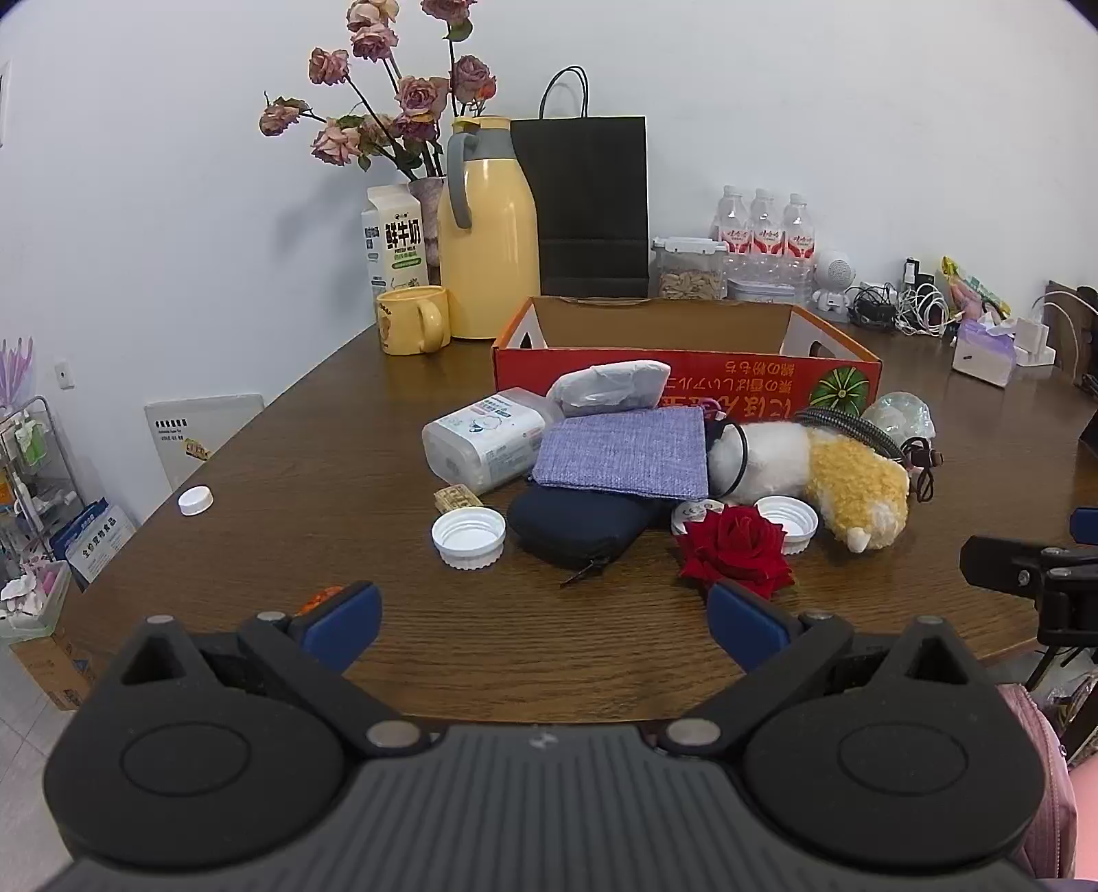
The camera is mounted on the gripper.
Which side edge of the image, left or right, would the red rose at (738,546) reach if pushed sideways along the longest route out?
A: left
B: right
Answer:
A
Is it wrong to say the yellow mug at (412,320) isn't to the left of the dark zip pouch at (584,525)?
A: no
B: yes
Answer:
B
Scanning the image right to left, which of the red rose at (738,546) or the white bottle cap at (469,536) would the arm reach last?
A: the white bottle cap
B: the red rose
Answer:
A
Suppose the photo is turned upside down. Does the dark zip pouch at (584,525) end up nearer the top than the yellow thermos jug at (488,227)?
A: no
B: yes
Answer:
B
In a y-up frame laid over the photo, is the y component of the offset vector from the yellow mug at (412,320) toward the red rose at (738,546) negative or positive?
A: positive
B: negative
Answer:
B
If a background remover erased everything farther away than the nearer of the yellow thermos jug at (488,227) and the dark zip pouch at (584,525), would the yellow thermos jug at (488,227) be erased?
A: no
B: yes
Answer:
B
